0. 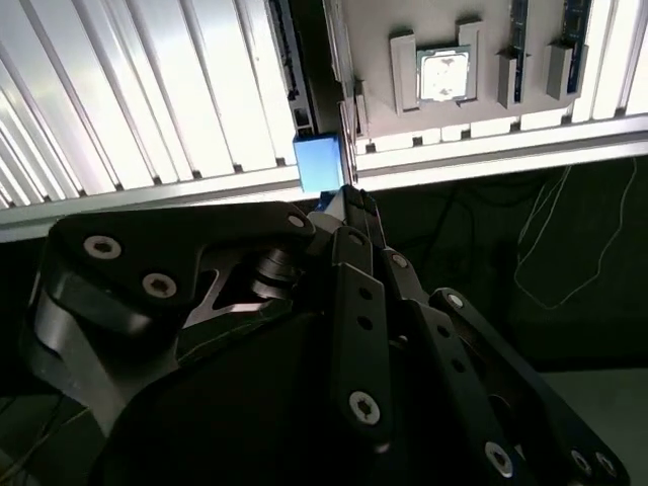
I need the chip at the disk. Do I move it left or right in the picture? Left.
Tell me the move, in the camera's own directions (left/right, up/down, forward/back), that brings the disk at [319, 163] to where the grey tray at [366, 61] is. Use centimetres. 3.5 cm to the right, 9.9 cm up and 11.4 cm forward.
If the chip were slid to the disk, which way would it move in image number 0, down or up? Down.
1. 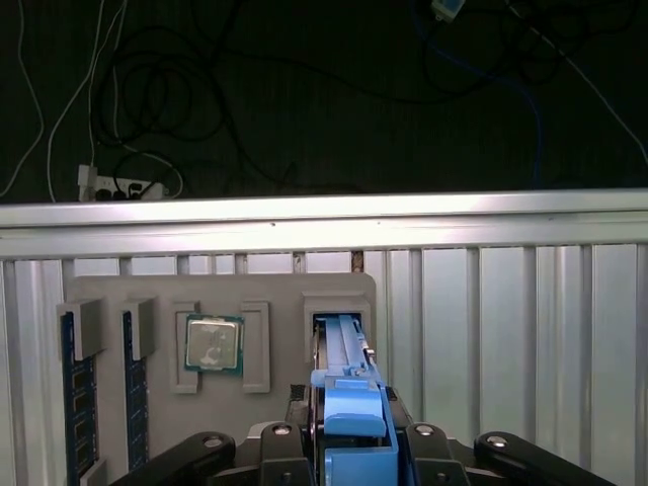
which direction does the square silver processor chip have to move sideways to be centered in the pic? Right.
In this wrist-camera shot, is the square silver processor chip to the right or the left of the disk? Left.
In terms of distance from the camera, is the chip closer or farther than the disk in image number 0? Farther.
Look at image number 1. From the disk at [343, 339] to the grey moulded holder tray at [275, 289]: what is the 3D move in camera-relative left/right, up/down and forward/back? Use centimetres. 4.2 cm to the left, 1.7 cm up and 7.2 cm forward.
